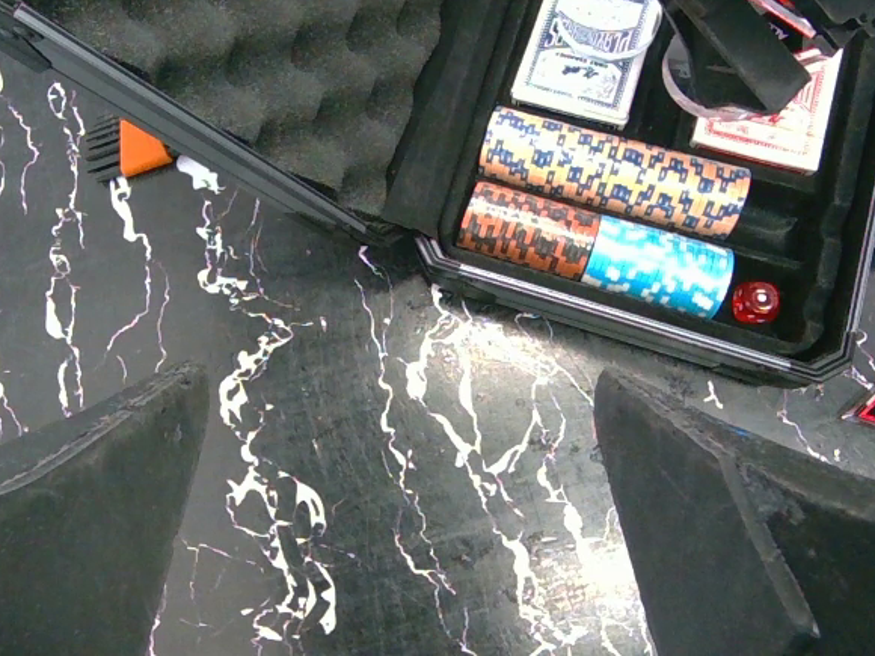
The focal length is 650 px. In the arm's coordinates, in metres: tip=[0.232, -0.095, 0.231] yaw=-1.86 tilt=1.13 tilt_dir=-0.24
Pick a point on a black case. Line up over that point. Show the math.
Black case: at (471, 64)
Where the gripper would land: (439, 432)
Gap right in the image: about 0.021 m
Gap up in the image: about 0.186 m
Image right, in the arm's axes = (cos(yaw), sin(yaw)) = (cos(-1.86), sin(-1.86)) = (-0.285, -0.958)
Image up, in the arm's axes = (-sin(yaw), cos(yaw)) = (0.958, -0.285)
Move = gap right * image right + gap up * image up = 0.021 * (-0.285, -0.958) + 0.186 * (0.958, -0.285) = (0.172, -0.073) m
New position = tip + move = (0.232, -0.095) + (0.172, -0.073) = (0.404, -0.168) m
Distance to move = sqrt(0.172^2 + (-0.073)^2) = 0.187 m
Lined up to begin with (within 0.02 m)? 0.187 >= 0.02, so no
